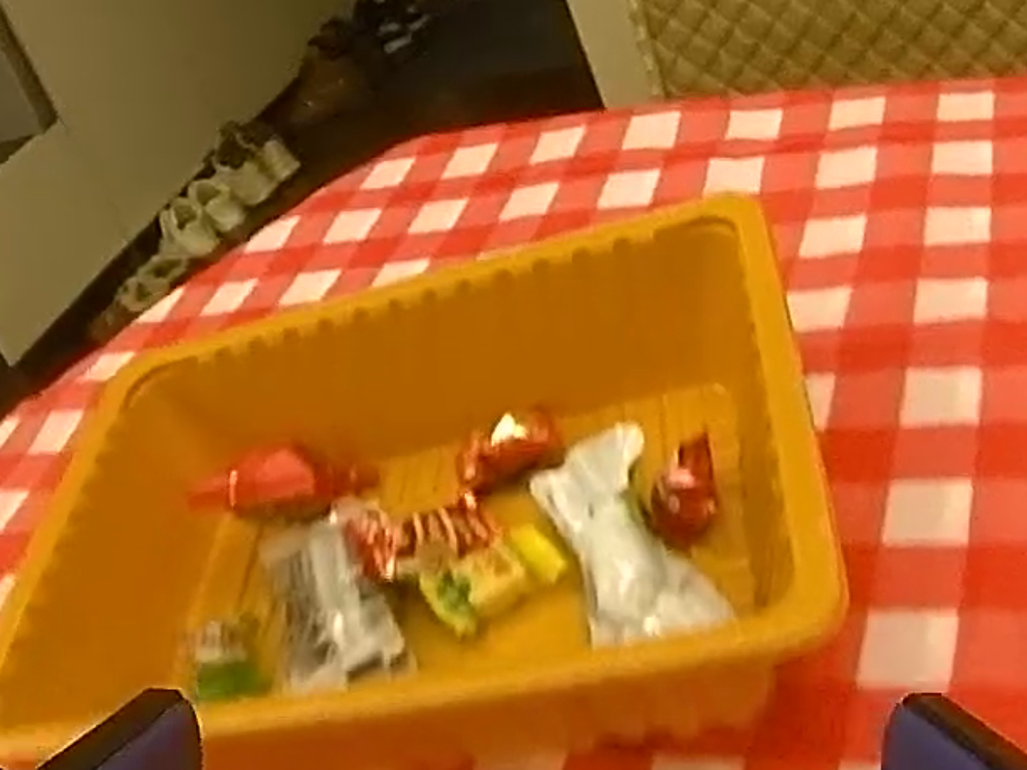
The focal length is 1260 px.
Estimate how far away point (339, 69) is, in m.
2.91
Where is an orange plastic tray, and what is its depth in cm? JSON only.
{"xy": [651, 319], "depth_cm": 46.5}
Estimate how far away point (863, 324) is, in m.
0.47
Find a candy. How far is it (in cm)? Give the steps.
Pixel: (522, 440)
Endpoints: (458, 472), (556, 424)
Span in the image = √((556 − 458)² + (472 − 424)²) = 109 px
Actual span ≈ 4.1 cm
Depth = focal length × actual span / span in the image = 1260 × 4.1 / 109 = 47.4 cm
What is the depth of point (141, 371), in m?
0.50
